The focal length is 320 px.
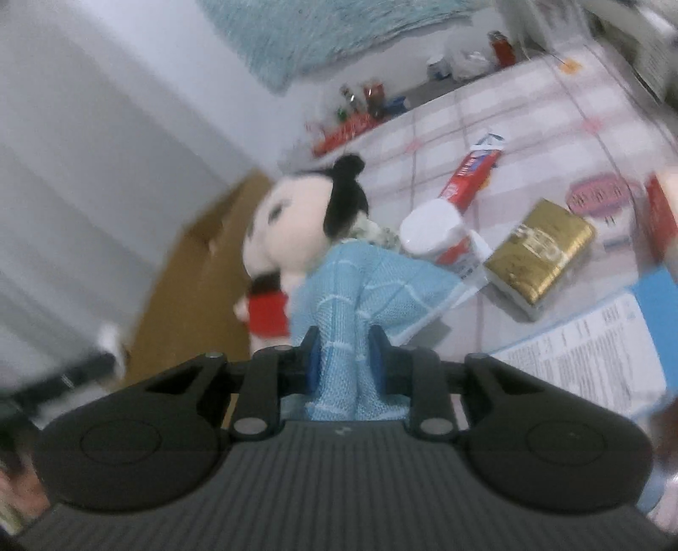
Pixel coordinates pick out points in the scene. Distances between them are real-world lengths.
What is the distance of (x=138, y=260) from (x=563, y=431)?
4.926ft

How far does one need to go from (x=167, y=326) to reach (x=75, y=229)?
3.154 feet

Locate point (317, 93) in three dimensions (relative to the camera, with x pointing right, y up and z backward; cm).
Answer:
(-16.8, 103.8, -168.3)

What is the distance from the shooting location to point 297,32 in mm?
1361

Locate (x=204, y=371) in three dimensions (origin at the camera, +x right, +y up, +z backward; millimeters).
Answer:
(-39, -28, -78)

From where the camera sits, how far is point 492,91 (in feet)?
1.16

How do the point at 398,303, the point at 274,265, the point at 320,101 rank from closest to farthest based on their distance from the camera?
the point at 398,303 → the point at 274,265 → the point at 320,101

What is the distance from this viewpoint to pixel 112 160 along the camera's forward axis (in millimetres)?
1146

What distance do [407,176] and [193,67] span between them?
1562mm

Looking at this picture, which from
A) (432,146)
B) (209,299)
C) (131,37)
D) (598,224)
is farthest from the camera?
(131,37)

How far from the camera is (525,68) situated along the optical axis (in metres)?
0.33

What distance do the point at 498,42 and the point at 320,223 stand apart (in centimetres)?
138.2

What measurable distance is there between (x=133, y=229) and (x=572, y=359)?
1.54 metres

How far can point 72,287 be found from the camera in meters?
0.94

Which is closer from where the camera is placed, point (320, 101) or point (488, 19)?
point (488, 19)

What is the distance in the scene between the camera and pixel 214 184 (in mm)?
1622

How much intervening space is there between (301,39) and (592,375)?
1858mm

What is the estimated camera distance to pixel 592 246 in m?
0.18

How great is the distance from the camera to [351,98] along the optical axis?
160.4 cm

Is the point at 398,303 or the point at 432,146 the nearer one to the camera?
the point at 398,303

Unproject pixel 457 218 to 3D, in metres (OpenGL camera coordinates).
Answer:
(0.078, 0.035, -0.211)

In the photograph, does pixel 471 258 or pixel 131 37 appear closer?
pixel 471 258

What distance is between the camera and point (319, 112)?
5.209 feet
